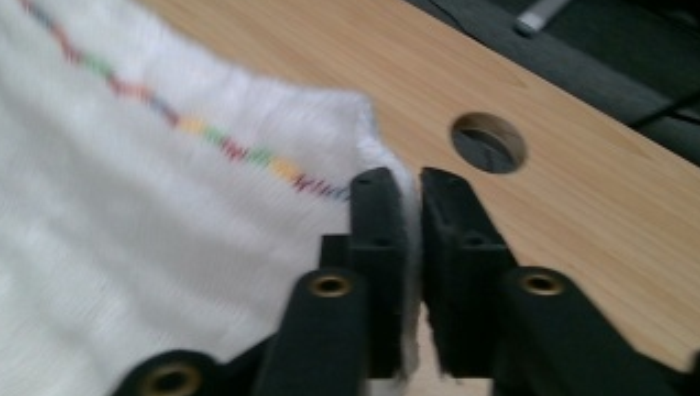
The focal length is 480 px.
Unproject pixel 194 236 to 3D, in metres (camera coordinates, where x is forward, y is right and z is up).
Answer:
(0.175, -0.056, -0.014)

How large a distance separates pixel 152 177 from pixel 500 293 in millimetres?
148

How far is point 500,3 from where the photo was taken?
161.2 centimetres

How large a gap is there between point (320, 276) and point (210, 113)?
127 mm

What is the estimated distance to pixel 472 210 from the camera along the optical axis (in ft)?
0.297

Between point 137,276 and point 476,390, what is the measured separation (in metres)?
0.144

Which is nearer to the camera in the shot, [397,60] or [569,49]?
[397,60]

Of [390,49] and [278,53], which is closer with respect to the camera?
[278,53]

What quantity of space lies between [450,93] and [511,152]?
5.5 cm

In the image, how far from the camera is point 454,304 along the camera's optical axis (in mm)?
80

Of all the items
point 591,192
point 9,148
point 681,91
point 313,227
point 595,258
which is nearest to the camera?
point 313,227

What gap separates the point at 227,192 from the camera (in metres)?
0.175

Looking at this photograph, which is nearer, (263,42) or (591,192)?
(591,192)

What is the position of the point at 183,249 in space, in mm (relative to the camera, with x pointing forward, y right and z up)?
(177, -60, -19)

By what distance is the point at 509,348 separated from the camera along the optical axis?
0.069 m

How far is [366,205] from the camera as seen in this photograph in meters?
0.092

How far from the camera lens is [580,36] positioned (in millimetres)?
1583

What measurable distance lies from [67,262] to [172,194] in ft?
0.180

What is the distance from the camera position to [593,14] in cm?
167.7

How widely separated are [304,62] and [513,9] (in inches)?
60.67

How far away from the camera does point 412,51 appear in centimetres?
31.9

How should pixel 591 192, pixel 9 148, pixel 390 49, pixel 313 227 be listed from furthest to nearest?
pixel 390 49, pixel 591 192, pixel 9 148, pixel 313 227

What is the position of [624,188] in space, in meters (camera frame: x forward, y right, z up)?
(0.282, 0.165, 0.006)
